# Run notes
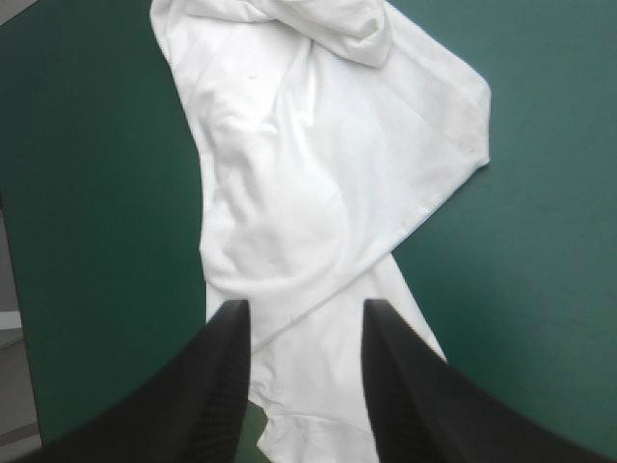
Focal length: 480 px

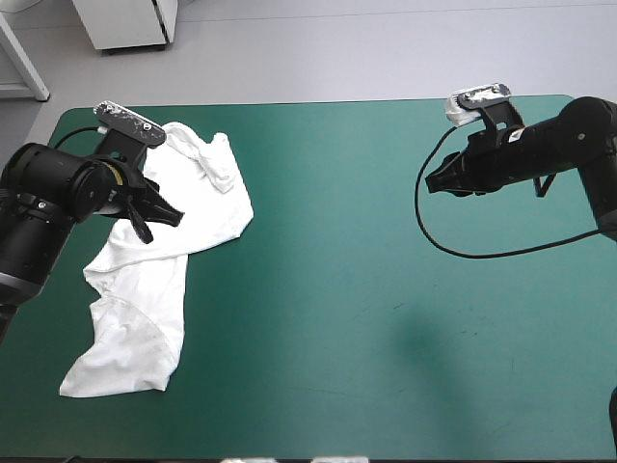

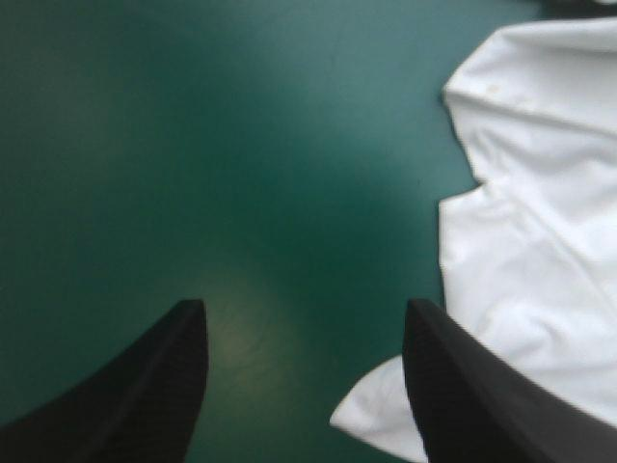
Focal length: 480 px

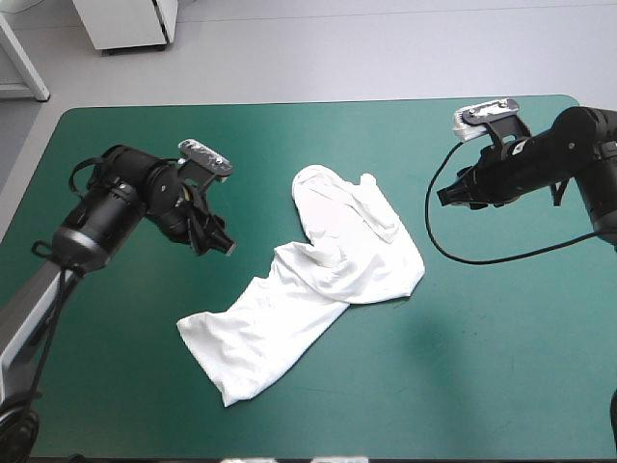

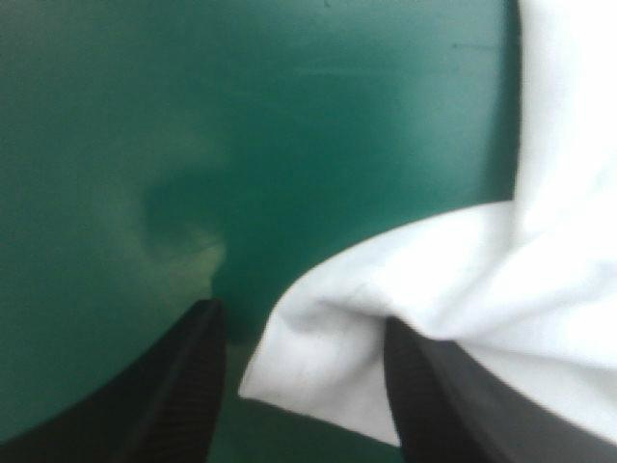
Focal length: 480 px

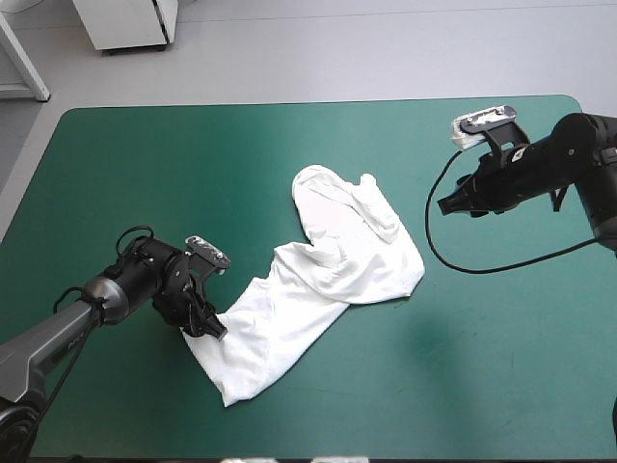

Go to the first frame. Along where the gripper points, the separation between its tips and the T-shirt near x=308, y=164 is 282 millimeters.
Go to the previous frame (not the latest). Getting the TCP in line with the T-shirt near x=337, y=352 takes 7 millimeters right and 7 millimeters down.
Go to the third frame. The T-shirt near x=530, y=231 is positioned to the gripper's right.
